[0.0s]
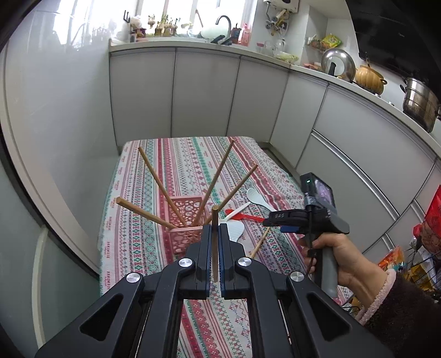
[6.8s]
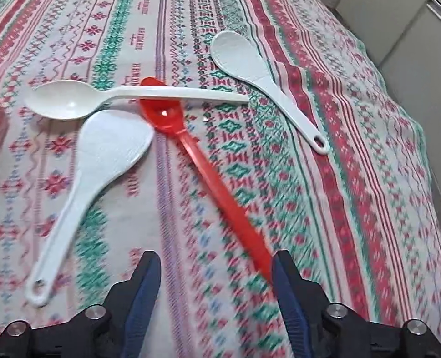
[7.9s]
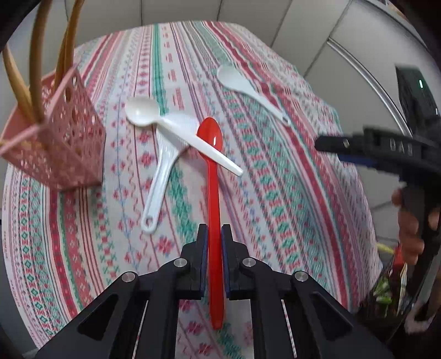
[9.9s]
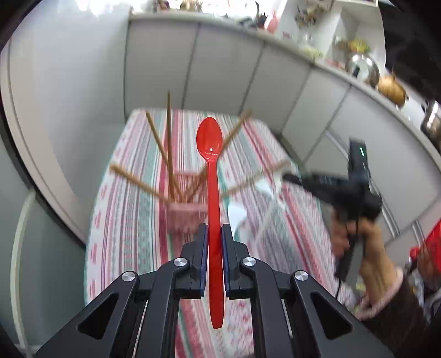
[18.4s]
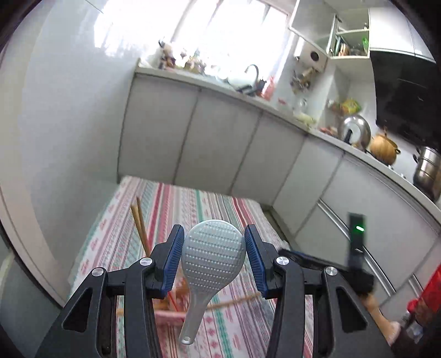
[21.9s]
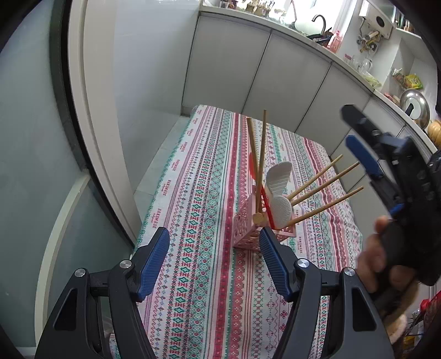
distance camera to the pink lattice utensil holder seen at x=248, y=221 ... 25.0cm.
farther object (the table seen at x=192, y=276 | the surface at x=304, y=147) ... The surface at x=304, y=147.
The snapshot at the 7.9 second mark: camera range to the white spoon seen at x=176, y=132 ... 16.2cm.
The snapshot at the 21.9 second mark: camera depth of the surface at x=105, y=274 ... 6.8cm.
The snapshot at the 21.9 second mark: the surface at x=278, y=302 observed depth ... 25.1cm.
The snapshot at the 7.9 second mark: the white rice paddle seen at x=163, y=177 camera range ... 15.8cm.
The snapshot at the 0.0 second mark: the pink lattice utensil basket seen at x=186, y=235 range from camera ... 29.2cm.
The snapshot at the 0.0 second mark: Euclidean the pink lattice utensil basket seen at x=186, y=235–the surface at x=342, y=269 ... 27.6cm.
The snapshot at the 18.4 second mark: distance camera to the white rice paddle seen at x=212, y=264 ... 11.1cm.
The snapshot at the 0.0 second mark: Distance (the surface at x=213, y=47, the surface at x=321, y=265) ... 111.4cm.
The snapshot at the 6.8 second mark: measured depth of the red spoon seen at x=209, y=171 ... 17.2cm.
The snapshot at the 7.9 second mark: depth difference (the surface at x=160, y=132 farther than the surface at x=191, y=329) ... 5.1cm.
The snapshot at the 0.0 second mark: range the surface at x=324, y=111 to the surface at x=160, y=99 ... 100.2cm.
